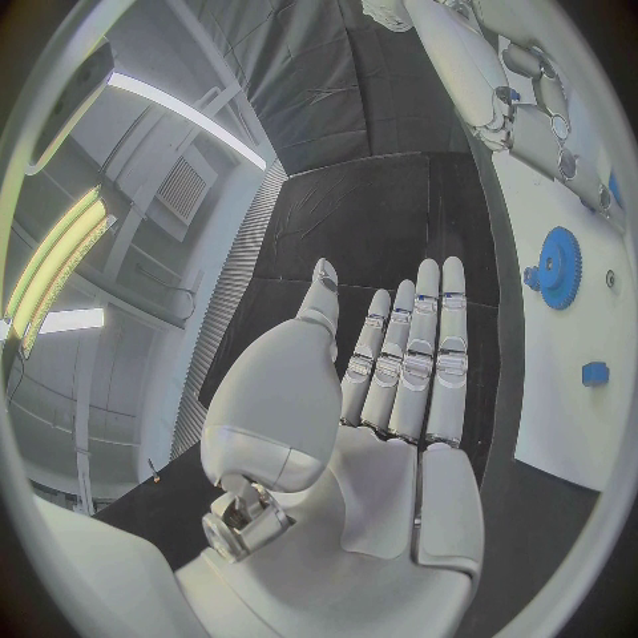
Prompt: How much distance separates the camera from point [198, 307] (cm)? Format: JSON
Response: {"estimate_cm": 140.8}

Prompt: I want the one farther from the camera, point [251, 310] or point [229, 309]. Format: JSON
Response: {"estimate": "point [229, 309]"}

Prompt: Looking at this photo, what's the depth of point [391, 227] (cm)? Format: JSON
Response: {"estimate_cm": 75.2}

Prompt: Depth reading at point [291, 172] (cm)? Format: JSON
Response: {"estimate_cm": 124.6}

